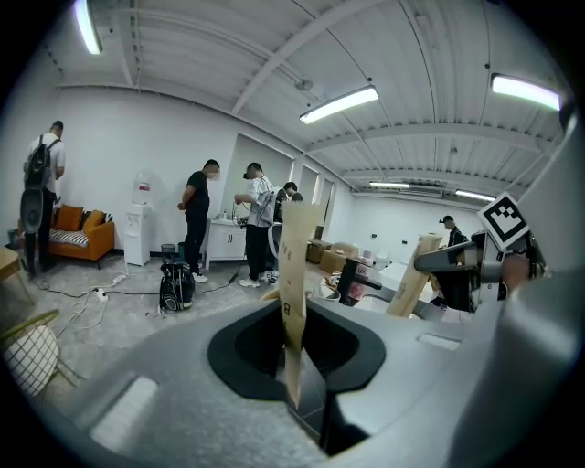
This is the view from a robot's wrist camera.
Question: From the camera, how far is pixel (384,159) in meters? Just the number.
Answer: 2.79

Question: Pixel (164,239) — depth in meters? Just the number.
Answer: 1.81

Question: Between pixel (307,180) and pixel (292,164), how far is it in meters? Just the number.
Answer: 0.67

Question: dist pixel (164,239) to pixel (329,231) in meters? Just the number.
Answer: 4.57

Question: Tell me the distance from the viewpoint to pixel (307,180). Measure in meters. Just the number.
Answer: 3.85

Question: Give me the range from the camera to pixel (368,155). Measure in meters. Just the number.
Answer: 2.90

